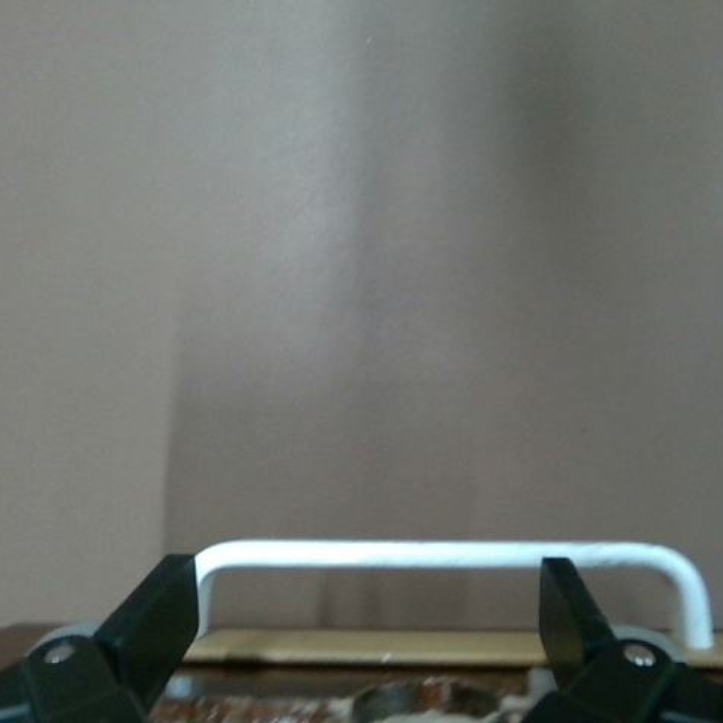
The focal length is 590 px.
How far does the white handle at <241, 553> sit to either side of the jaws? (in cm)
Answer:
5.5 cm left
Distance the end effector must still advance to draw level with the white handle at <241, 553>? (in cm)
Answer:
Approx. 6.6 cm
